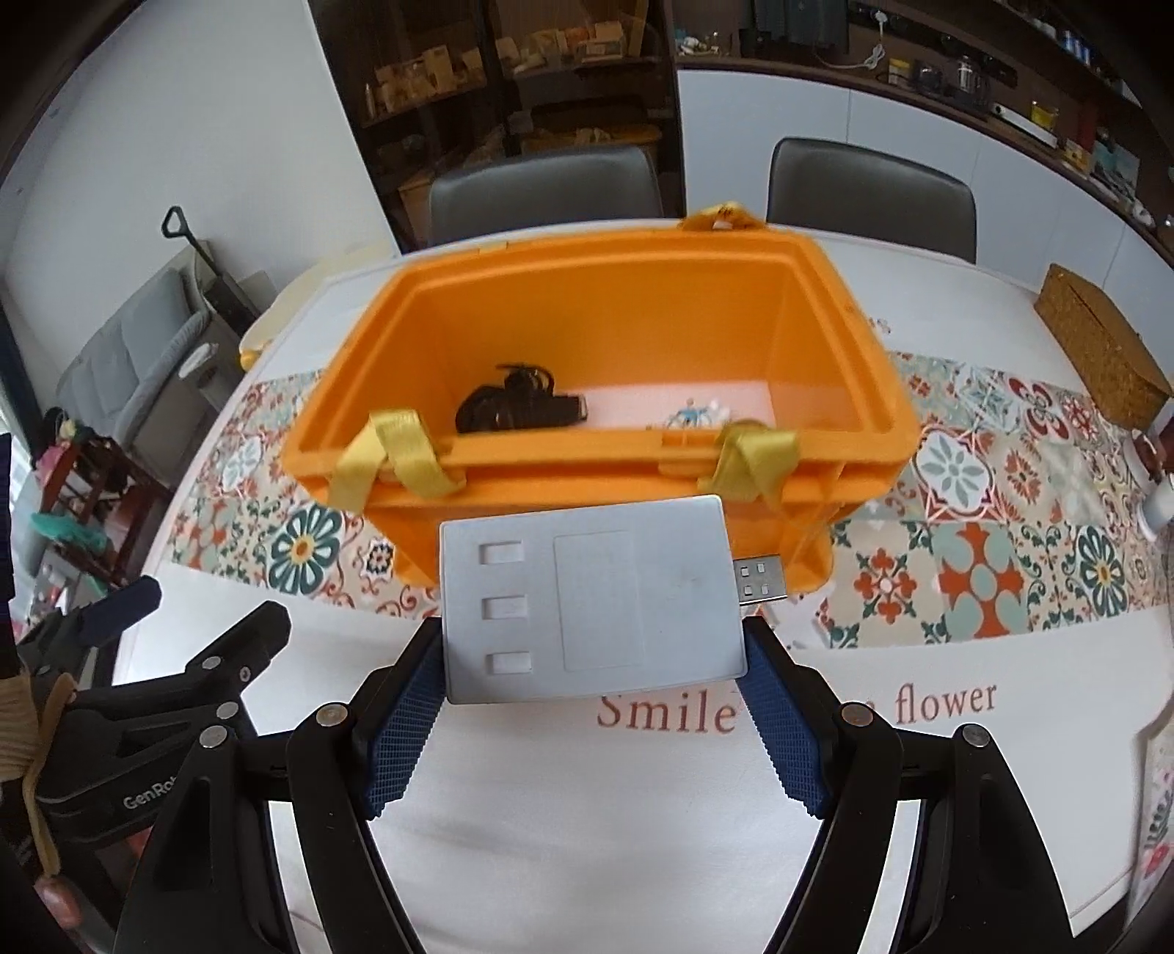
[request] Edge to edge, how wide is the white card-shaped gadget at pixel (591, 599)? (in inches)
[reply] 1.9 inches
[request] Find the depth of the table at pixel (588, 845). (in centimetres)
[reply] 20.2 centimetres
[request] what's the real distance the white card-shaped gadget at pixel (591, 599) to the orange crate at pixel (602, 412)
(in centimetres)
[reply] 26.0 centimetres
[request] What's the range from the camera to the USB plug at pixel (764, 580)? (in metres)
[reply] 0.119 metres
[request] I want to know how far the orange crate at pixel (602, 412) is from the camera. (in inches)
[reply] 13.8 inches
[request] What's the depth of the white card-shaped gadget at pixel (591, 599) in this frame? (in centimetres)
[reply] 10.9 centimetres
